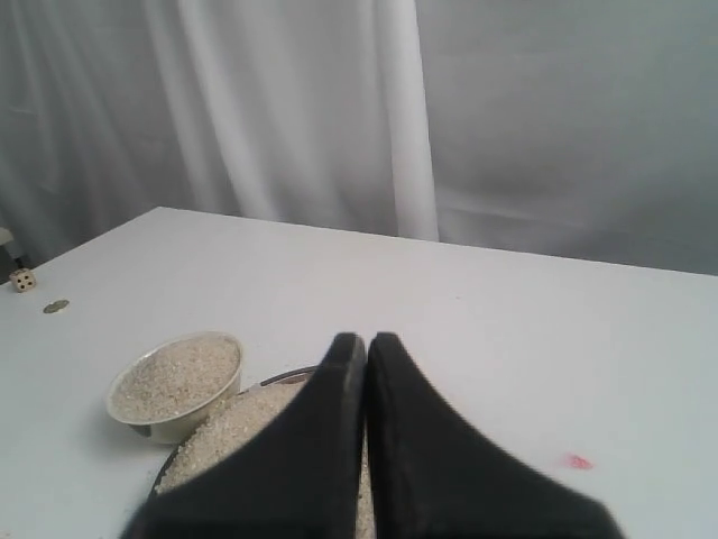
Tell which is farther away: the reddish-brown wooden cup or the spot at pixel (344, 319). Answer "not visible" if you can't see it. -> not visible
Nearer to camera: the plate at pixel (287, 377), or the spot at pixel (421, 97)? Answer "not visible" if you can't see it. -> The plate at pixel (287, 377).
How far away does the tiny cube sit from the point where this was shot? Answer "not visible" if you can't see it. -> 0.897 metres.
